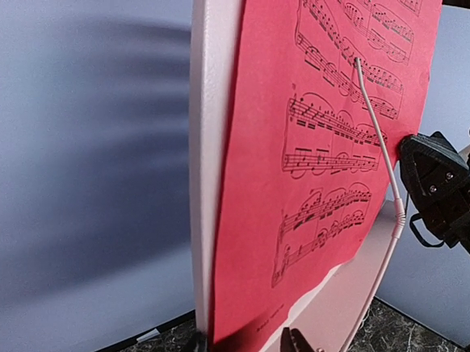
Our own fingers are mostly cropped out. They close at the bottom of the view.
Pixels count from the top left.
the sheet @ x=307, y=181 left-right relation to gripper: right
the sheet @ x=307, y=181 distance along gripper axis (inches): 2.2
